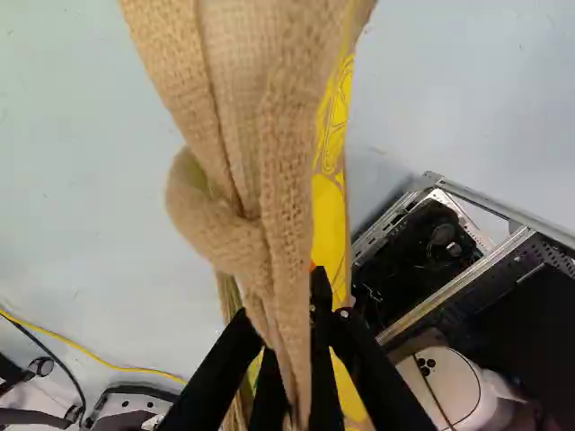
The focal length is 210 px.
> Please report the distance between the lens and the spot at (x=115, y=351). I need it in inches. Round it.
approx. 30 in
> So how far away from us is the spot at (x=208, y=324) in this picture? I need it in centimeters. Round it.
approx. 74 cm
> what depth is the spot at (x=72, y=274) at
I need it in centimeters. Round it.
approx. 60 cm
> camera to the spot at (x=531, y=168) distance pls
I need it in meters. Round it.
approx. 0.58 m
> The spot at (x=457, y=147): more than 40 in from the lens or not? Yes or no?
no
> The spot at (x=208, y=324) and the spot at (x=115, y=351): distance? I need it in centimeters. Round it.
approx. 37 cm
